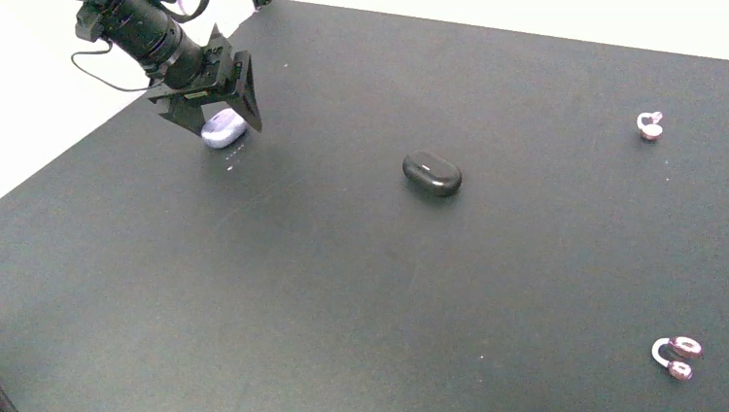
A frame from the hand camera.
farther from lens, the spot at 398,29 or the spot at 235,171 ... the spot at 398,29
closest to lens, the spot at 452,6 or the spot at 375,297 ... the spot at 375,297
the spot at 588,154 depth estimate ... 44.0cm
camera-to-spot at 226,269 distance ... 40.9cm
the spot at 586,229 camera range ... 38.2cm
